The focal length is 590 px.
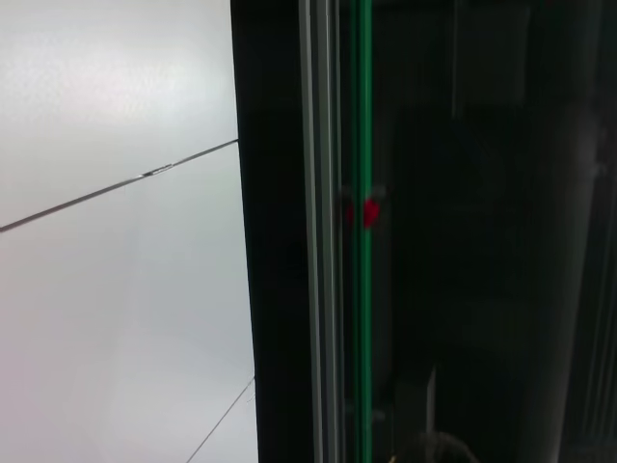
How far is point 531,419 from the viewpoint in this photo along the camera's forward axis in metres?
2.44

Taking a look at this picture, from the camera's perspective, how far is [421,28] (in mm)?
2102

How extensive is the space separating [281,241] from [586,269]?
3.789 feet

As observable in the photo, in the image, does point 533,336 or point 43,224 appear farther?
point 533,336

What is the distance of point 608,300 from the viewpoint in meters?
2.24

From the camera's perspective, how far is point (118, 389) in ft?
2.05

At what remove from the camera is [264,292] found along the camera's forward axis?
2430mm

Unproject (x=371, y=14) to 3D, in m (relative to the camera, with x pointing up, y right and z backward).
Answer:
(0.799, 0.252, -2.146)

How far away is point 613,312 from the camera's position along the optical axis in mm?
2257

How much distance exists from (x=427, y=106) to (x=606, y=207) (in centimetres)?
73.2

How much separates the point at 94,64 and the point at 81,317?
243 mm

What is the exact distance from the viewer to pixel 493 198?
2217mm

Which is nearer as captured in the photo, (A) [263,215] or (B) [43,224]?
(B) [43,224]

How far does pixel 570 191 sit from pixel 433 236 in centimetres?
51.3

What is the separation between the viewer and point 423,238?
234.5 cm

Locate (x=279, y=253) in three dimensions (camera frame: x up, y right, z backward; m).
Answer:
(-0.073, -0.092, -2.344)
